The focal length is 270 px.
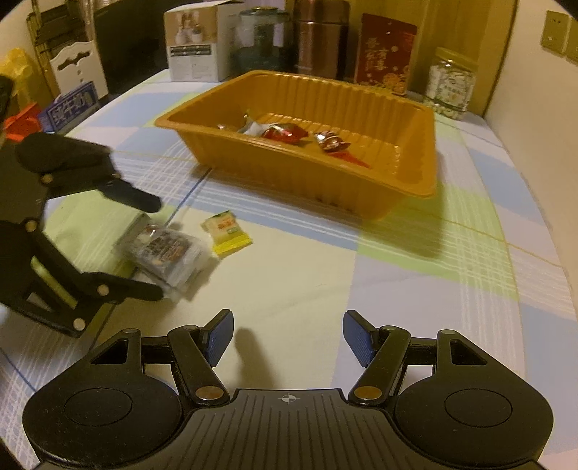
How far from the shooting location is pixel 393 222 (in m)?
0.24

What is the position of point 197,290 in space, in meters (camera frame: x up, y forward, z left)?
(-0.029, 0.190, 0.067)

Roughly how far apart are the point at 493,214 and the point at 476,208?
2.8 cm

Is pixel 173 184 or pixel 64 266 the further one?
pixel 173 184

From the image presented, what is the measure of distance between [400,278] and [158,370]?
0.606 ft

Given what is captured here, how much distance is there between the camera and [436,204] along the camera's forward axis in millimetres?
258

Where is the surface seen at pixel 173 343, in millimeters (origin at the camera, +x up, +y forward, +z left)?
(-31, 80, 38)

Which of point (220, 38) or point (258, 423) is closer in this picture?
point (258, 423)

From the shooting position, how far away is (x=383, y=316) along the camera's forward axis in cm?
18.1

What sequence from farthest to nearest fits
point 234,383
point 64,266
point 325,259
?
point 325,259 → point 234,383 → point 64,266

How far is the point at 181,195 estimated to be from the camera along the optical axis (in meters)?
0.26

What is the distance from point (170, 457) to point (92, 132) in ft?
1.74

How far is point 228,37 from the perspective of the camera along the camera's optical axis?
42.3 cm

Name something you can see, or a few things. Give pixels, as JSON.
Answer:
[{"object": "orange tray", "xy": [415, 152]}]

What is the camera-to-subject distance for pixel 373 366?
0.07m

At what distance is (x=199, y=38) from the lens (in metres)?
0.40

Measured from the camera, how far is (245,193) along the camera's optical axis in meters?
0.26

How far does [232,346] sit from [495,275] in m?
0.24
